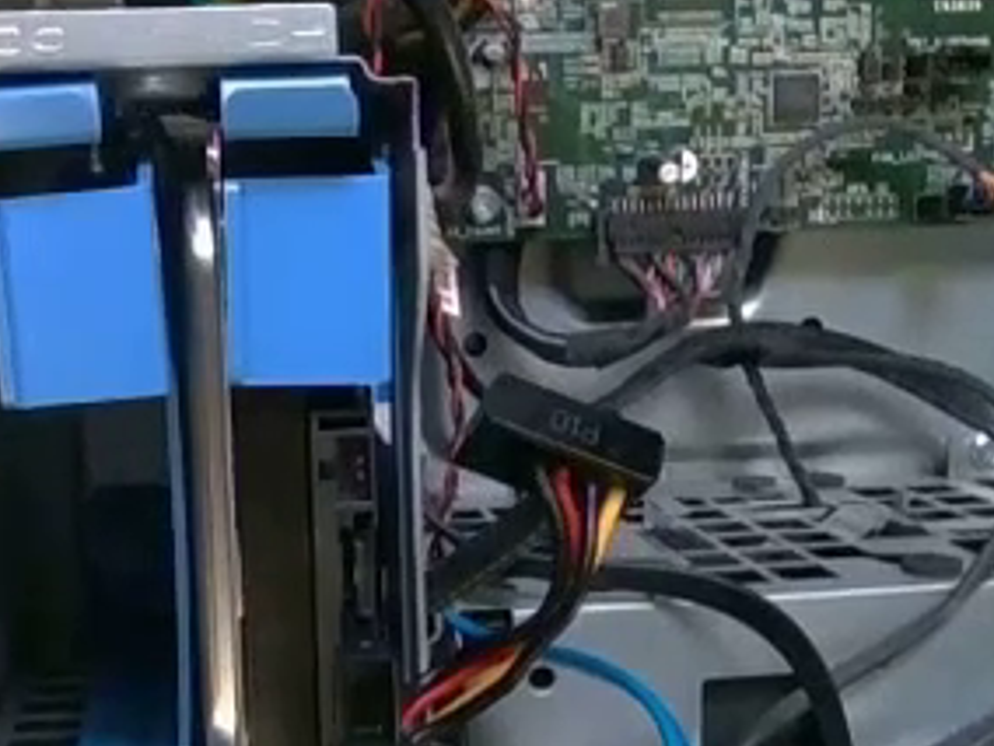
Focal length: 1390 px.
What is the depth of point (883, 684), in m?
0.247
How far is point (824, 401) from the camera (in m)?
0.335
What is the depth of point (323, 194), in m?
0.174
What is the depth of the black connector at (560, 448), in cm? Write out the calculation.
Actual size ≈ 2.4 cm
Endpoints: (477, 418), (655, 482)
Size in pixels = √((655 − 477)² + (482 − 418)²) = 189 px
Distance from the camera = focal length × actual size / size in pixels = 1390 × 2.4 / 189 = 17.7 cm
